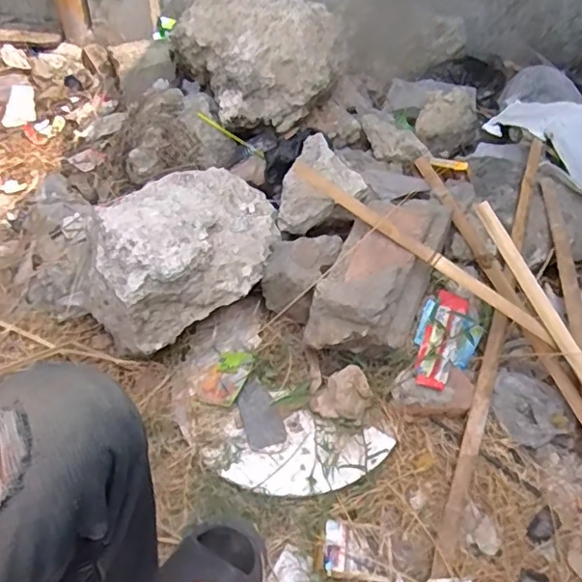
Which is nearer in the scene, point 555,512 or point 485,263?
point 555,512

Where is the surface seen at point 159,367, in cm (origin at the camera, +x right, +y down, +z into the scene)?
(-21.7, 12.5, 94.9)

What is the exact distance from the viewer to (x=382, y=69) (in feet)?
4.60

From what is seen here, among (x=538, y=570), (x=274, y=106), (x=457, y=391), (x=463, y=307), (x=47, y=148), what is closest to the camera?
(x=538, y=570)

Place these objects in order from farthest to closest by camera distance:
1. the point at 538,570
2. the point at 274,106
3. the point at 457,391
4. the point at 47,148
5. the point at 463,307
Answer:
the point at 47,148
the point at 274,106
the point at 463,307
the point at 457,391
the point at 538,570

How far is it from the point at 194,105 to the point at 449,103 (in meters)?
0.56

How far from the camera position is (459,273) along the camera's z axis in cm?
92.5

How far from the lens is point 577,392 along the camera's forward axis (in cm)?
87.7

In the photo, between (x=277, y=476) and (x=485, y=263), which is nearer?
(x=277, y=476)

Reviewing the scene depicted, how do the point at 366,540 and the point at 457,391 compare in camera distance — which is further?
the point at 457,391

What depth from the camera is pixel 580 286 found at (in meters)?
1.03

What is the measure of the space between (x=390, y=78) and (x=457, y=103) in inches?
9.96

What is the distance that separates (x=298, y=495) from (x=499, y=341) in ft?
1.34

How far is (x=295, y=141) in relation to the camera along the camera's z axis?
1114 millimetres

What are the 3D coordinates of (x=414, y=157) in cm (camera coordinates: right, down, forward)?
(26.3, -28.4, 119.0)

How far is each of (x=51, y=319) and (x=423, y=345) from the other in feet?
2.10

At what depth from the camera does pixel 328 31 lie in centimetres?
114.2

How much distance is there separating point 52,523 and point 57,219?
87.6cm

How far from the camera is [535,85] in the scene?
4.402 feet

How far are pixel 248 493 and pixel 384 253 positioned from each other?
0.42 m

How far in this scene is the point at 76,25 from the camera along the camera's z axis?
4.997 feet

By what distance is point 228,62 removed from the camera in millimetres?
1142

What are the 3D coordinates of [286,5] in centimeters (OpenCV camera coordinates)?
(-0.9, -58.5, 113.8)
